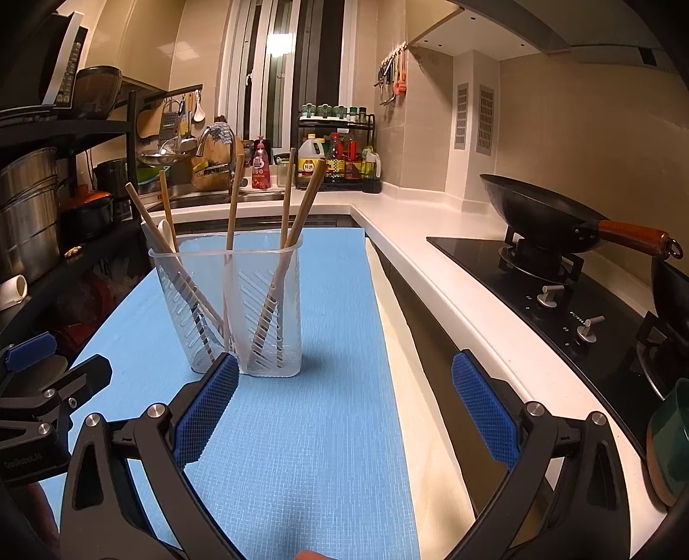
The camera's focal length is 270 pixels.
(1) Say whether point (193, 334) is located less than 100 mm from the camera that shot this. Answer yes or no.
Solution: no
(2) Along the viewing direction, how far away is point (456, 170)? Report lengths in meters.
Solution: 0.943 m
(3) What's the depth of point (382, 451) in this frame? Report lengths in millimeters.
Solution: 202 mm
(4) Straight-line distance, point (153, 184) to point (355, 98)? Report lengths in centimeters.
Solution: 117.3 cm
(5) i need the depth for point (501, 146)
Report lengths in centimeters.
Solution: 80.7 cm
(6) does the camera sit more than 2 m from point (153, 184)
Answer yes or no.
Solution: no
